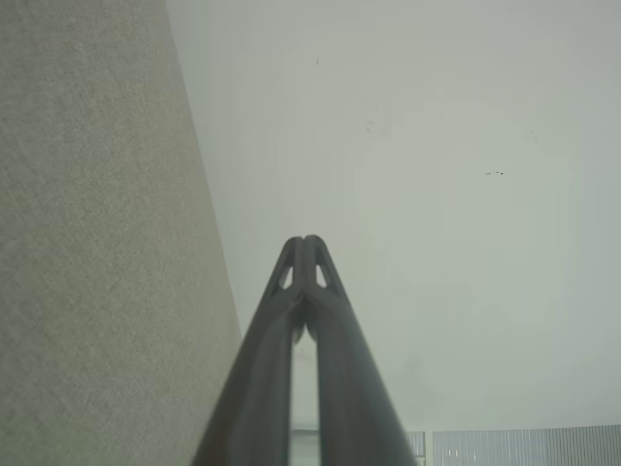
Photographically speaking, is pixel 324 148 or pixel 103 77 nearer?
pixel 103 77

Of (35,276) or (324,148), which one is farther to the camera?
(324,148)

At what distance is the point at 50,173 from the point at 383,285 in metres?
0.712

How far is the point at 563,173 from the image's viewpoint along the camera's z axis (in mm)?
589

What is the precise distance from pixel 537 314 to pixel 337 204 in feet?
2.089

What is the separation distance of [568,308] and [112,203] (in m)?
1.028

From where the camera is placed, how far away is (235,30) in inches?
18.47

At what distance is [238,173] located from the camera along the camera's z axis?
24.05 inches

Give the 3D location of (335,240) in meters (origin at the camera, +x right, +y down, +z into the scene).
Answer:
(0.055, 0.016, 0.706)

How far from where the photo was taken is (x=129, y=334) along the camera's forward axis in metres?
0.231

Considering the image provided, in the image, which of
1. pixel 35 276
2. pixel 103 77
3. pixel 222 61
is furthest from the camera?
pixel 222 61

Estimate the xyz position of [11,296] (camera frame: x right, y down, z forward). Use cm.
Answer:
(-13.7, 2.9, 14.5)

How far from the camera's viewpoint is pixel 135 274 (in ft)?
0.780

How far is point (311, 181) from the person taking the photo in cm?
61.9

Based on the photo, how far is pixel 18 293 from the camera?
14.8 centimetres

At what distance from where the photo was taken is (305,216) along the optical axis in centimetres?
66.9

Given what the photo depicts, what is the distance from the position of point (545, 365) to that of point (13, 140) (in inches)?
47.69
